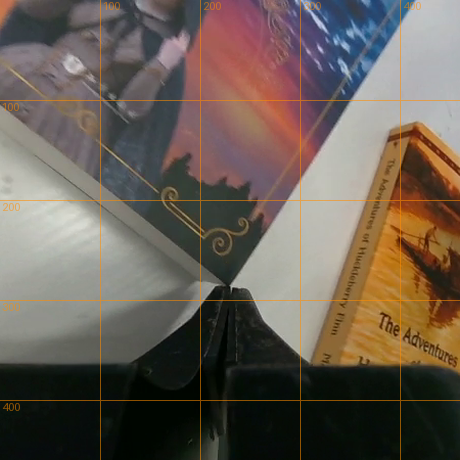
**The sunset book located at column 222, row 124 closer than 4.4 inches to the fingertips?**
Yep.

